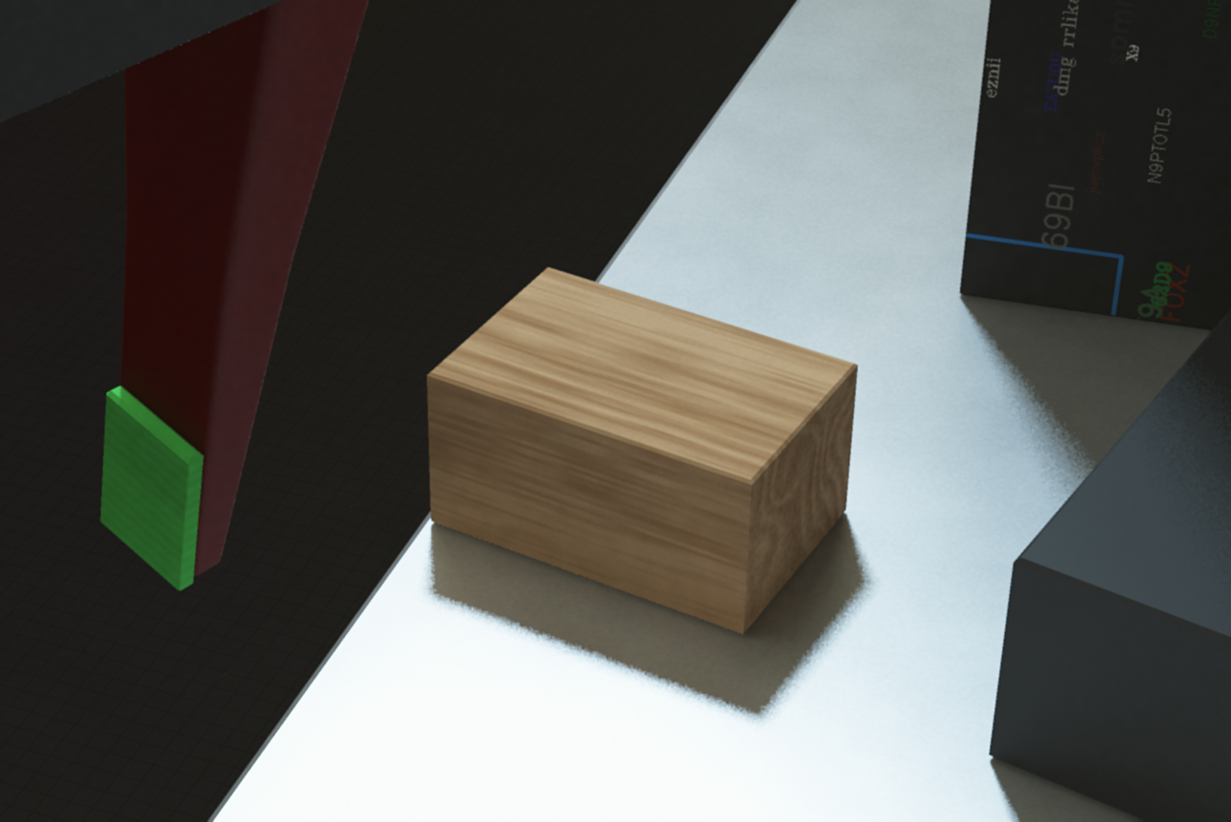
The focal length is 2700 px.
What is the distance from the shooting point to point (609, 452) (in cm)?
44.2

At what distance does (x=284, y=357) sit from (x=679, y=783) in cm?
150.7

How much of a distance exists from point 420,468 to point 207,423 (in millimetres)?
1504

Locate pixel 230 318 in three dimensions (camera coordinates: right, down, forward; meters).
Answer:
(-0.041, -0.010, 0.284)

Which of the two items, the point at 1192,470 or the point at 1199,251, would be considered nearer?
the point at 1192,470

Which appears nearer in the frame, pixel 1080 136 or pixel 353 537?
pixel 1080 136

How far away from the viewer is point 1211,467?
42.1 cm

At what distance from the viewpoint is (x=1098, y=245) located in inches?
20.54

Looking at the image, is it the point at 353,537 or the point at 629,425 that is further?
the point at 353,537

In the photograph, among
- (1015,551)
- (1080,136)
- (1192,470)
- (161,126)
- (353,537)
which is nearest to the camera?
(161,126)

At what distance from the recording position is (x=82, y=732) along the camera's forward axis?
5.167ft

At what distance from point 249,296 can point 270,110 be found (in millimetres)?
27

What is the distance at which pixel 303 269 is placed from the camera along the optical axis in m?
2.00

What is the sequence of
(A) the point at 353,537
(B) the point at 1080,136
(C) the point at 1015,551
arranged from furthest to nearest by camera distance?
(A) the point at 353,537 → (B) the point at 1080,136 → (C) the point at 1015,551

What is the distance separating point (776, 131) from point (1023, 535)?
149mm

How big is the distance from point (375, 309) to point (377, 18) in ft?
1.53

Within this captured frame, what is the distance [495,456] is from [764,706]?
0.208 ft

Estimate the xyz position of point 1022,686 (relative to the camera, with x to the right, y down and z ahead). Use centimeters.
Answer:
(6.2, 4.2, 41.2)

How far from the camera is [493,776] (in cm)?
41.9

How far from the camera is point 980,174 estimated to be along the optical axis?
519 mm

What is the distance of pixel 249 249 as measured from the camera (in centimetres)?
27.8

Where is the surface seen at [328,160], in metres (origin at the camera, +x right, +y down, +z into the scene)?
(-0.227, -0.198, 2.134)

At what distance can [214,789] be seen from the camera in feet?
5.04
